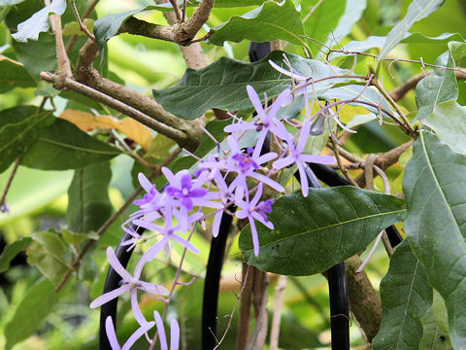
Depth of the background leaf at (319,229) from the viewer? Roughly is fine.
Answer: 43 cm
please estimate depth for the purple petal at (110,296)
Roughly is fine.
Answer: 37 cm
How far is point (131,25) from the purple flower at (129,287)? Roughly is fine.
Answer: 16 cm
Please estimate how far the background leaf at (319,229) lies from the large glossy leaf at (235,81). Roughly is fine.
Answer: 10 cm
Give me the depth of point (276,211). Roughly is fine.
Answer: 43 cm
